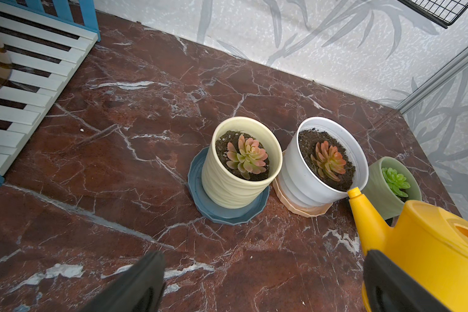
<question>Okay so which is closer to the fingers, the watering can near [457, 261] or the succulent near [330, 161]?</question>
<answer>the watering can</answer>
<question>For alignment with the spout, would you move the gripper left or right?</question>
<answer>right</answer>
<question>Determine whether the white pot near [231, 192] is positioned to the right of the gripper in the frame.</question>
<answer>no</answer>
<question>What's the depth to the white pot near [231, 192] in m?</question>
<answer>about 0.273 m</answer>
<question>How far is the spout in front of your fingers, counting only the direction they point in m?</question>
<answer>about 0.116 m</answer>
